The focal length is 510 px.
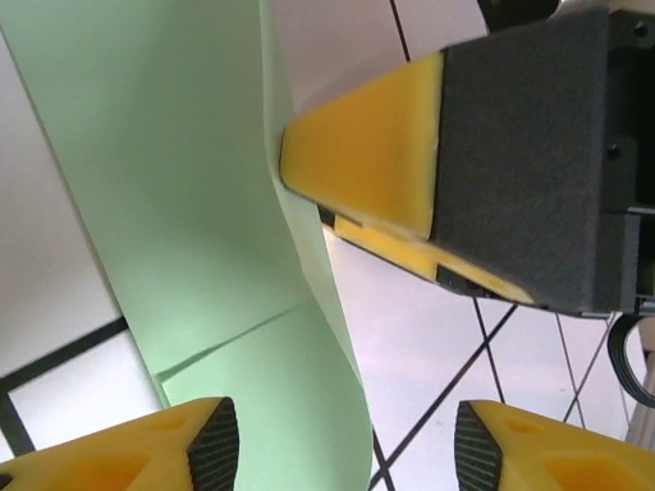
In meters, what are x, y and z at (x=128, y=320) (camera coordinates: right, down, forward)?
(-0.051, 0.019, 0.131)

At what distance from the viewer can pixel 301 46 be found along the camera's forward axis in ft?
0.609

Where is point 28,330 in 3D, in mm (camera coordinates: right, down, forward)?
(-67, 19, 114)

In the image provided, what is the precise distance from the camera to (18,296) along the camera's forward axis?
114mm

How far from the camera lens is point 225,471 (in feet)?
0.293

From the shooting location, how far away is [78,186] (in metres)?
0.125

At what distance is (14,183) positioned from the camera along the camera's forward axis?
0.115m

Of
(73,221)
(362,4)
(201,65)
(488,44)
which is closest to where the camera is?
(488,44)

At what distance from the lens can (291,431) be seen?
0.167 m

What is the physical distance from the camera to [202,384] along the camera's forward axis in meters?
0.145

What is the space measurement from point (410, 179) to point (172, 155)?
79 millimetres

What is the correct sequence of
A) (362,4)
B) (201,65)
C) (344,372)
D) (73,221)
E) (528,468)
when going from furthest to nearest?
(362,4)
(344,372)
(201,65)
(73,221)
(528,468)

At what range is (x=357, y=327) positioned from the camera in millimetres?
195

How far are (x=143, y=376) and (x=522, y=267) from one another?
3.84 inches

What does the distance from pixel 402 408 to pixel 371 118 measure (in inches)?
5.79

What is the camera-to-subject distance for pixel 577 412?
0.357 metres

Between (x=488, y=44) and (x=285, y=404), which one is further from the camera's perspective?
(x=285, y=404)

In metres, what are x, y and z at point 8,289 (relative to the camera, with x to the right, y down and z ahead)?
(-0.070, 0.010, 0.112)

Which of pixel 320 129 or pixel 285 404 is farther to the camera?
pixel 285 404

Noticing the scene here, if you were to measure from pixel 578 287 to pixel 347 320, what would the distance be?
0.353 feet

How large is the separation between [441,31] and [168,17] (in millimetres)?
165

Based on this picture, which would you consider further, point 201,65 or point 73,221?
point 201,65

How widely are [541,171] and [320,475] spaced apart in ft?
0.428
